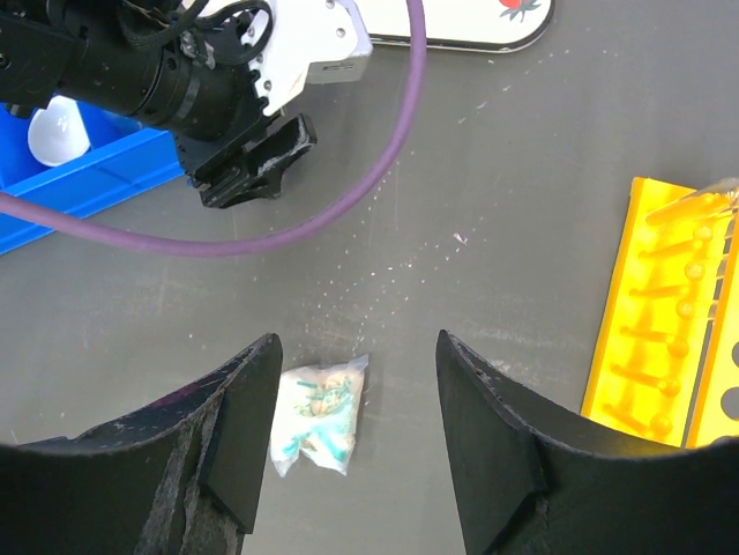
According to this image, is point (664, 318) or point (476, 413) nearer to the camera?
point (476, 413)

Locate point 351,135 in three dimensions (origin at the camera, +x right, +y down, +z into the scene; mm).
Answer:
(-16, -133, 413)

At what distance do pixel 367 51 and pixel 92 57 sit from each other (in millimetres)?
142

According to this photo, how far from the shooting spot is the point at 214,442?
3.24 inches

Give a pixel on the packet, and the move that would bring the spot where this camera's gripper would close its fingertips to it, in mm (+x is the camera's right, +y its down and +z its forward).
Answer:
(313, 416), offset (-41, 88, 212)

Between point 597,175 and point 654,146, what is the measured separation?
5.5cm

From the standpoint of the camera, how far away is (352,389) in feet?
1.210

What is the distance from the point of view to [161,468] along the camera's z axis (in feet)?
0.199

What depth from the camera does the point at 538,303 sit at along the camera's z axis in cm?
38.8

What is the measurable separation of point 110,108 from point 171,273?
0.204 meters

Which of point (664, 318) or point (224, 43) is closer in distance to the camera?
point (224, 43)

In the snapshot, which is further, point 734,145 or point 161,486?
point 734,145

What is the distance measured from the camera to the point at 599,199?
1.282 ft

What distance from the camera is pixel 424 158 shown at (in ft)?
1.332

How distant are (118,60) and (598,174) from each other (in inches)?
14.45

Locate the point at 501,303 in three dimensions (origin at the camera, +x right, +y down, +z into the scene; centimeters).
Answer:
(11.4, 1.9, 39.1)

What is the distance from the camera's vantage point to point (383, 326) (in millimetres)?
398

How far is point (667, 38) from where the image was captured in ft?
1.301
